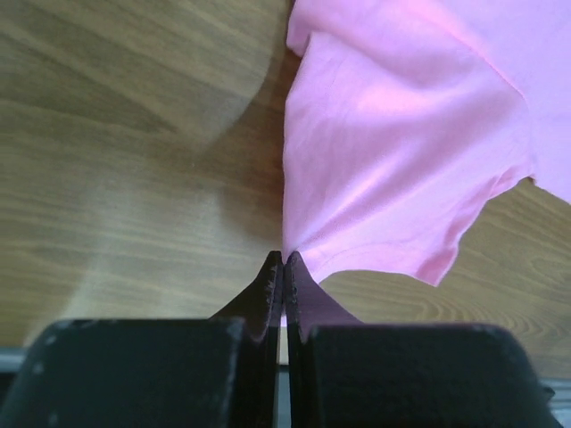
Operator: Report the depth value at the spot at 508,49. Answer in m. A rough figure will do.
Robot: about 0.18 meters
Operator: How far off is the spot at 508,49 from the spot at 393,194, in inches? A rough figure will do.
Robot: about 4 inches
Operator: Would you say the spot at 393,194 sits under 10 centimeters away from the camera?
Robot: no
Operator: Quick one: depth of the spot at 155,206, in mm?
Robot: about 163 millimeters
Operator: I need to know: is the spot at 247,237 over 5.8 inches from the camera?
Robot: yes
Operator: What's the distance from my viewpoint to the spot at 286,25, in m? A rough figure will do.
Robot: about 0.15 meters
